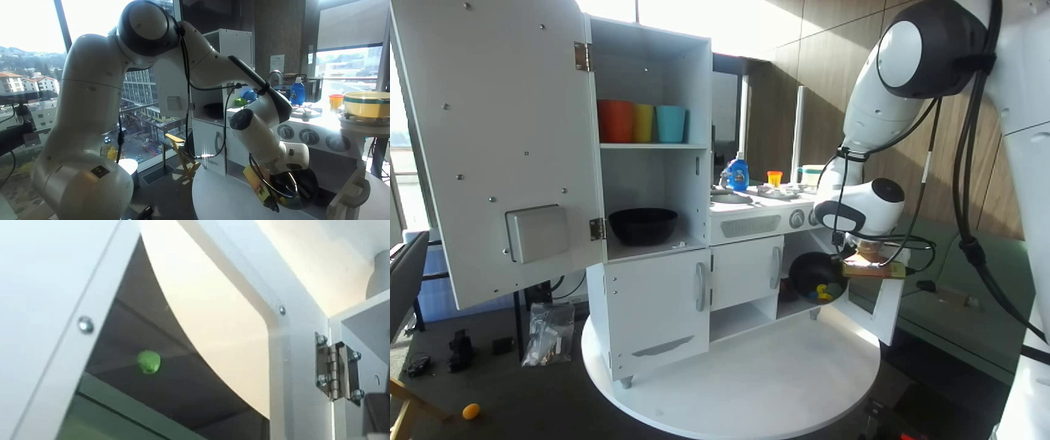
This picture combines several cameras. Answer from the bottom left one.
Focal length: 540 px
Query: what depth is the surface at [328, 236] at
A: 1.3 feet
B: 4.9 feet
C: 2.6 feet
D: 0.7 feet
Result: A
Query: Estimate how far from the lens the surface at [101, 407] is.
A: 3.7 feet
B: 7.6 feet
C: 2.5 feet
D: 5.3 feet
Result: D
Query: Along the viewing direction, how far away is the surface at [301, 351]?
A: 1.1 feet
B: 1.8 feet
Result: A
Query: Estimate the camera's range to the surface at [382, 340].
A: 1.3 feet
B: 5.3 feet
C: 10.8 feet
D: 2.6 feet
Result: A
Query: Find the real distance, not the image one, between the surface at [382, 340] and the surface at [101, 407].
A: 2.9 feet
B: 4.3 feet
Result: B
